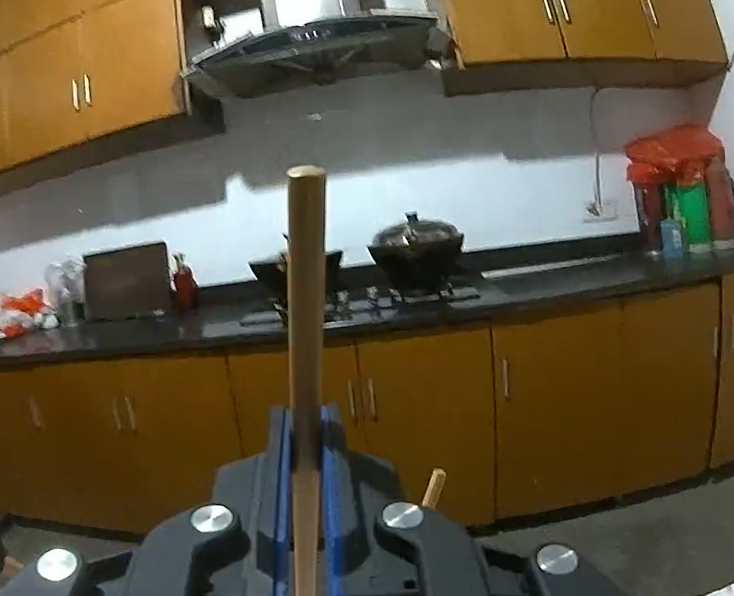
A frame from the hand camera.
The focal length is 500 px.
Nearer to camera: the point at (461, 133), or the point at (666, 289)? Reply in plain English.
That would be the point at (666, 289).

Which is farther out, the point at (692, 189) or the point at (647, 302)? Reply in plain English.
The point at (692, 189).

Depth estimate for the point at (700, 54), please. In m, please. Reply in plain English.
That's 1.39 meters.

Let me know whether the point at (453, 29) is farther from the camera than 0.7 meters. Reply YES or NO.
YES

